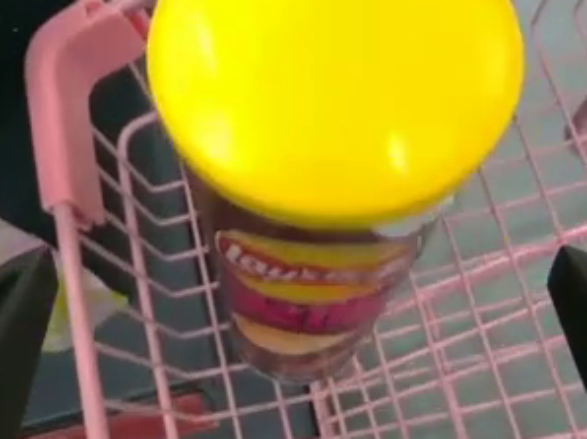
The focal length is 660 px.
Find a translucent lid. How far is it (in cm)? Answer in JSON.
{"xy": [337, 44], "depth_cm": 12.5}
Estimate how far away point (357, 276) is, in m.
0.161
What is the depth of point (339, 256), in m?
0.144
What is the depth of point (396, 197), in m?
0.118
